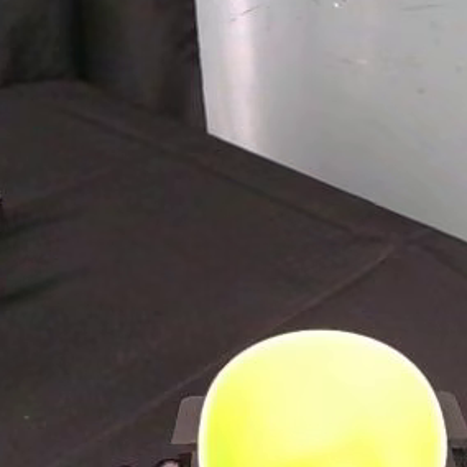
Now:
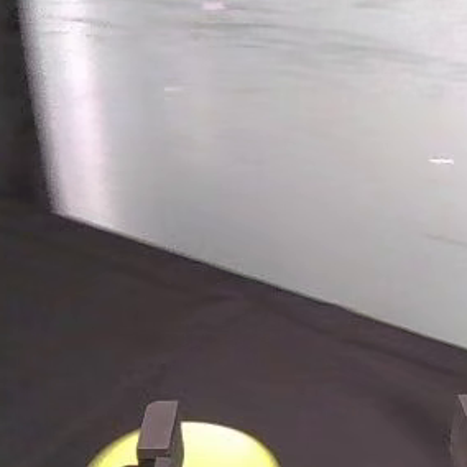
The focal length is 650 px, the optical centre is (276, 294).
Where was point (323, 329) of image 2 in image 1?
out of view
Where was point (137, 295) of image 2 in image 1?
[284, 227]
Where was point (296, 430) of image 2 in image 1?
[459, 406]
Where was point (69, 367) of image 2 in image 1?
[206, 300]
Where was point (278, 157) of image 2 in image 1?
[451, 85]
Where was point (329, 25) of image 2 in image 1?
out of view
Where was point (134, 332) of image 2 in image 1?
[277, 269]
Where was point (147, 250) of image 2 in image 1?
[298, 179]
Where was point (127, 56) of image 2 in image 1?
out of view
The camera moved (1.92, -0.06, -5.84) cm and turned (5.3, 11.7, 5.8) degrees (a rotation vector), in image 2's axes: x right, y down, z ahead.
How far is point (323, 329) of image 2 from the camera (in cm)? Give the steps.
Same point in image 1: out of view, so can't triangulate
Estimated depth ~ 49.0 cm
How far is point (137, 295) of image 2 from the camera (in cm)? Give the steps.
Same point in image 1: (284, 227)
Lens distortion: small
Corrected for the turn = (284, 227) rotated by (-5.3, -11.7, -5.8) degrees = (146, 293)
Parallax in x = 146 - 137 = 9 px, too small to triangulate
Estimated depth ~ 54.0 cm
